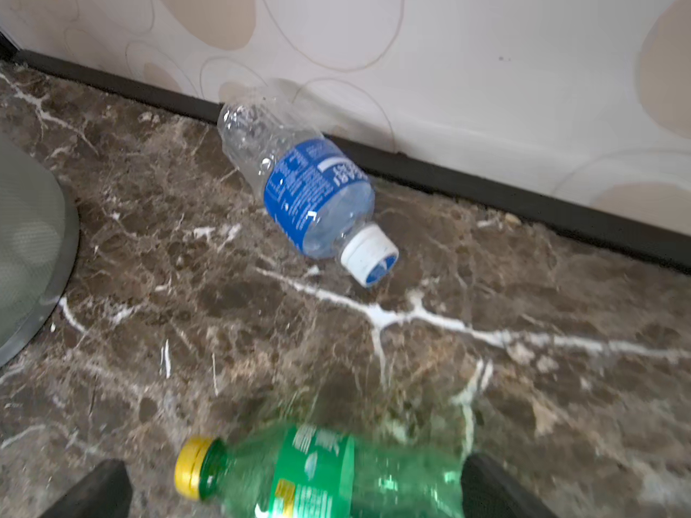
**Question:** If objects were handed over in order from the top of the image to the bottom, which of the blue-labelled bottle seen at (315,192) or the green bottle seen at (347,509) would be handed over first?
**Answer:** The blue-labelled bottle

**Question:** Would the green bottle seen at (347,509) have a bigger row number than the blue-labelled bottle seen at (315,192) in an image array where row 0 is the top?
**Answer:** Yes

